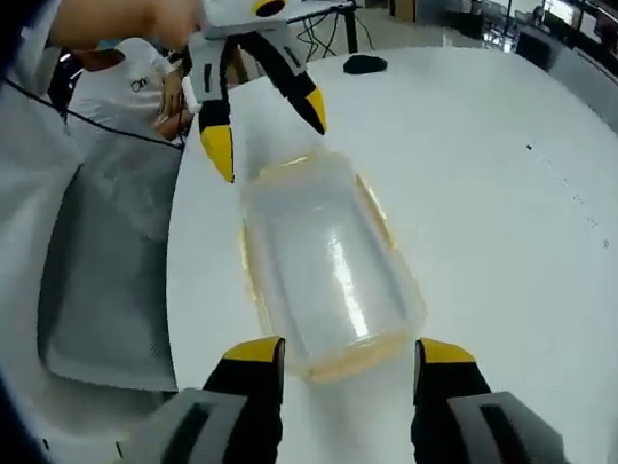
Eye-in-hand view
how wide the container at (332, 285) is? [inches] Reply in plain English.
Measured across, the container at (332, 285) comes to 6.3 inches.

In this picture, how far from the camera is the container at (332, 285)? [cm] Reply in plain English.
The camera sees the container at (332, 285) at a depth of 23.2 centimetres.

